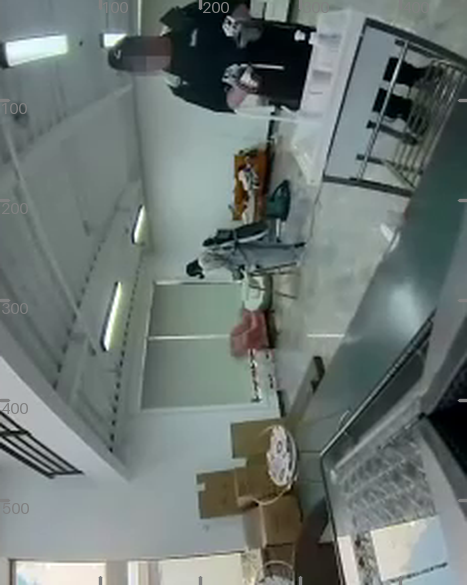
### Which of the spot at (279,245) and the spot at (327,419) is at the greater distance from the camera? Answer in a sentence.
Looking at the spot at (279,245) and the spot at (327,419), the one further back is the spot at (279,245).

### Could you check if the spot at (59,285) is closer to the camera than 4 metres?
Yes.

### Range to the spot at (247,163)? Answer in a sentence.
Looking through the camera, the spot at (247,163) is about 5.13 metres away.

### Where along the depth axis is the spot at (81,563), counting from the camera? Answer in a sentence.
From the lens, the spot at (81,563) is about 2.55 metres away.

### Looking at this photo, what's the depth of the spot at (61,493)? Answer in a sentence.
The range from the camera to the spot at (61,493) is 3.08 metres.

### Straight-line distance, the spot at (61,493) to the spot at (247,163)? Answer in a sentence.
Taking depth into account, the spot at (61,493) and the spot at (247,163) are 5.54 metres apart.

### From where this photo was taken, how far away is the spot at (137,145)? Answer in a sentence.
Relative to the camera, the spot at (137,145) sits at a depth of 5.08 metres.

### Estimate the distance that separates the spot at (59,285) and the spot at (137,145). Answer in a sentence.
The spot at (59,285) and the spot at (137,145) are 3.19 metres apart.

